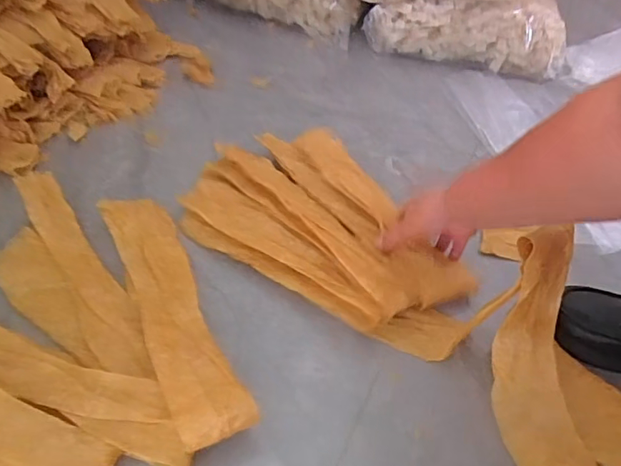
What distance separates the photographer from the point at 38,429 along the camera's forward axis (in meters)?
0.45

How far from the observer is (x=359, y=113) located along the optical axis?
89.5 cm

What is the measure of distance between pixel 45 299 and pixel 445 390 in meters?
0.47

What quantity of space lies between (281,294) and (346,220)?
0.415 ft

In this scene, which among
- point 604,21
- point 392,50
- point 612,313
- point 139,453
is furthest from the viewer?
point 604,21

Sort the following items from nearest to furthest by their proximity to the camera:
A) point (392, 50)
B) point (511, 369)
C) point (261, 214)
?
point (511, 369) < point (261, 214) < point (392, 50)

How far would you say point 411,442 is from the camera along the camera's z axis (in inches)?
19.94

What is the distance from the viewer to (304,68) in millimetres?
988

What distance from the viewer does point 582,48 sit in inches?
40.07

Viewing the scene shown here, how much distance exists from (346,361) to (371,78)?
62.9 cm

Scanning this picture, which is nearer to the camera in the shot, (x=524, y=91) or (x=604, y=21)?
(x=524, y=91)

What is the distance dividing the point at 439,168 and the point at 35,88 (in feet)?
2.14

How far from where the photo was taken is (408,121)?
2.918 ft

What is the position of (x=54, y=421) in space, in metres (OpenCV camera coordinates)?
(-0.234, 0.172, 0.458)

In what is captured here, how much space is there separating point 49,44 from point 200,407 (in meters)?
0.63

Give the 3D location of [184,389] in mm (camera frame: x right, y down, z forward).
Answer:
(-120, 149, 476)

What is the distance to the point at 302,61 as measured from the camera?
1.01 meters

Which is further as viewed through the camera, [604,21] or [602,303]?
[604,21]

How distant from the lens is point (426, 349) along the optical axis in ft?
1.87

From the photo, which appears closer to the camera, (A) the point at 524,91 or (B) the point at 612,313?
(B) the point at 612,313

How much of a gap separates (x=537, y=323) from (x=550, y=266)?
0.229 feet

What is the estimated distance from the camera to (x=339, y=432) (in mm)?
508

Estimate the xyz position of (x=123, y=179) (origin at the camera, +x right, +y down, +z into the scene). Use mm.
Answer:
(-280, -81, 748)
